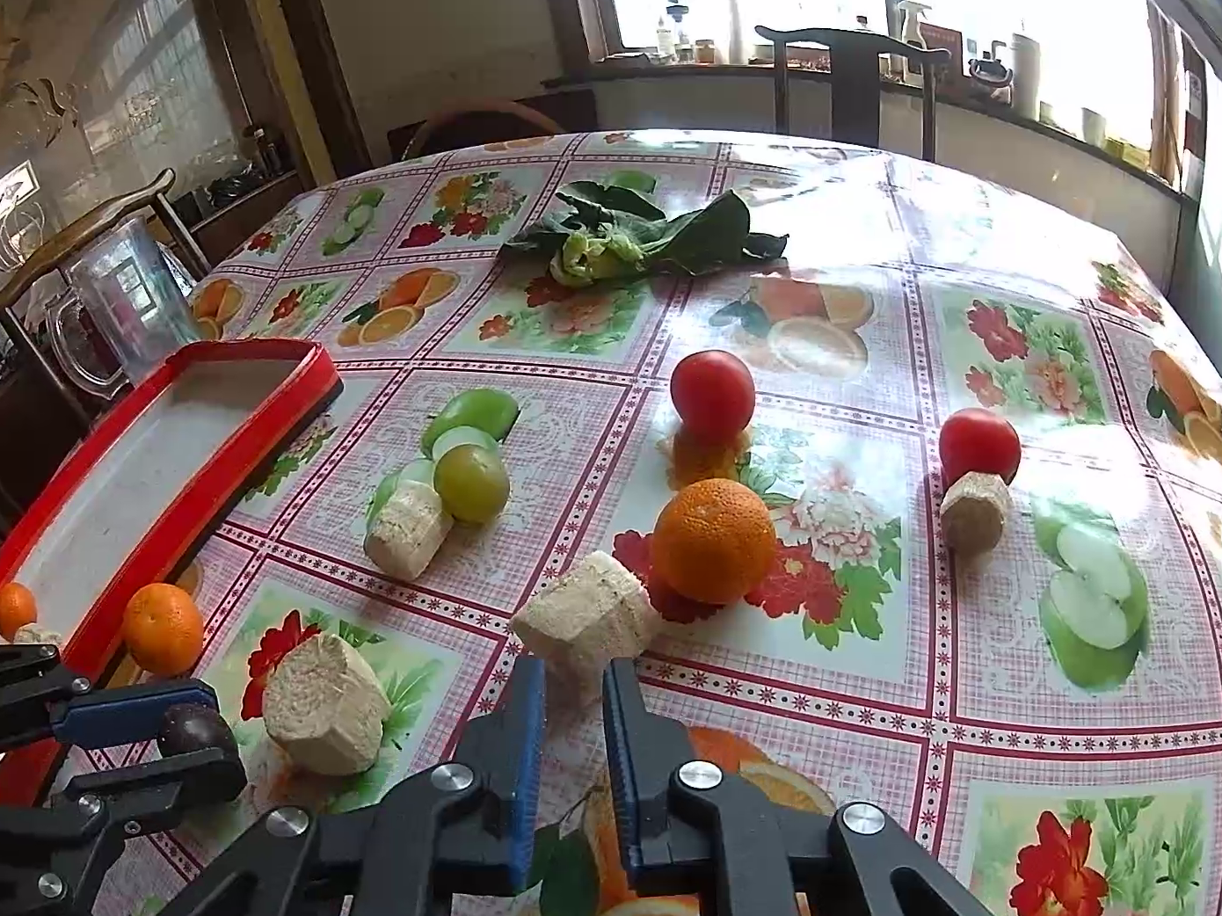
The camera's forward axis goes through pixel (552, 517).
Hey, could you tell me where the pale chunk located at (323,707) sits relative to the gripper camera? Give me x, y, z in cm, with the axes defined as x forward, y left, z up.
12.1, 6.2, -4.4
